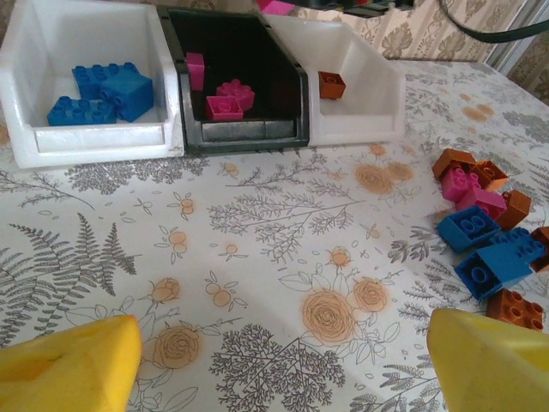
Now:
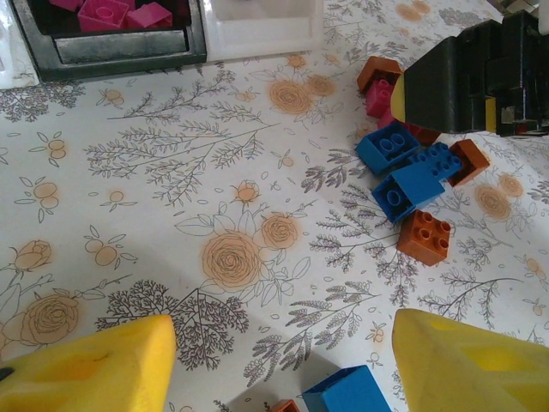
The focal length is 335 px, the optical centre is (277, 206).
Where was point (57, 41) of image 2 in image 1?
[203, 125]
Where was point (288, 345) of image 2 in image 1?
[384, 407]
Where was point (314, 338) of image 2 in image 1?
[408, 404]
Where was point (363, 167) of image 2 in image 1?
[444, 245]
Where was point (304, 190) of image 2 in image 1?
[390, 260]
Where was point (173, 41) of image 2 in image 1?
[285, 129]
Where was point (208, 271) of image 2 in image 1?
[307, 323]
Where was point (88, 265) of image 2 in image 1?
[208, 304]
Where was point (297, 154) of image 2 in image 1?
[382, 228]
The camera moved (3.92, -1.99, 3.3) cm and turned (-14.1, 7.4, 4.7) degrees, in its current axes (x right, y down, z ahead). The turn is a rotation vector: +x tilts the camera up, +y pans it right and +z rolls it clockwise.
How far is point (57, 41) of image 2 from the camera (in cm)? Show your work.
Match in image 1: (203, 125)
Lens distortion: small
With the camera's turn undone = (203, 125) rotated by (14.1, -7.4, -4.7) degrees = (135, 34)
Disparity in x = 135 - 57 = 78 px
Pixels from centre = 135 - 277 = -142 px
Depth = (focal length × move right - pixels from centre × move ahead) / disparity = (335 × 3.92 - (-142) × 3.3) / 78 = (1313.2 - (-468.6)) / 78 = 1781.8 / 78 = 22.8 cm
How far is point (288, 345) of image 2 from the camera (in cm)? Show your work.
Match in image 1: (384, 407)
Lens distortion: small
With the camera's turn undone = (384, 407) rotated by (14.1, -7.4, -4.7) degrees = (340, 297)
Disparity in x = 340 - 288 = 52 px
Pixels from centre = 340 - 277 = 63 px
Depth = (focal length × move right - pixels from centre × move ahead) / disparity = (335 × 3.92 - 63 × 3.3) / 52 = (1313.2 - 207.9) / 52 = 1105.3 / 52 = 21.3 cm
